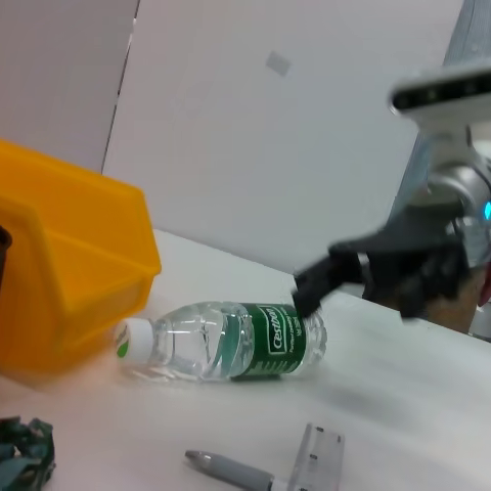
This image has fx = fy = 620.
Q1. Would a gripper nudging the white cap seen at [134, 332] straight to the image's vertical midline push it right or left? Answer in JSON.
A1. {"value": "right"}

Q2. If you stood beside the camera facing the same way as the lens, which side is the white cap seen at [134, 332] on, left or right? Answer in JSON.
A2. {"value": "left"}

